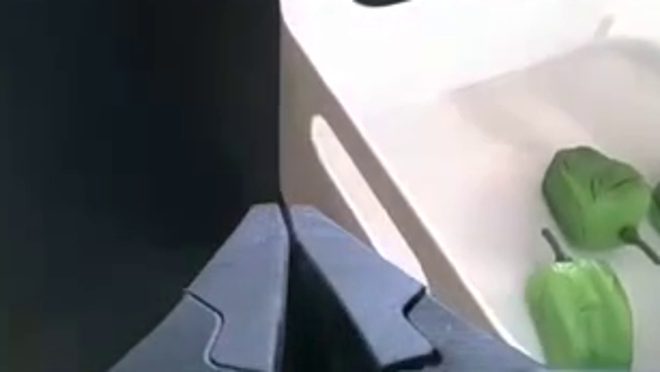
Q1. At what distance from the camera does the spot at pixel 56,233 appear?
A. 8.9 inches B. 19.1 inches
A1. A

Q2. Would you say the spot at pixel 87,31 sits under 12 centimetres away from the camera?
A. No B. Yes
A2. A

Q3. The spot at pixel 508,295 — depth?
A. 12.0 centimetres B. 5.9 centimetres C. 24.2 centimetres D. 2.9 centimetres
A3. C

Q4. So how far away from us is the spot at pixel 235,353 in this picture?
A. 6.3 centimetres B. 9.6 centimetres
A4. A

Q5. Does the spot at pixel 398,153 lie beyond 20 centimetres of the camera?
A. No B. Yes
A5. B

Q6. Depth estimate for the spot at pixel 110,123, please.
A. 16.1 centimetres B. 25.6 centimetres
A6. B

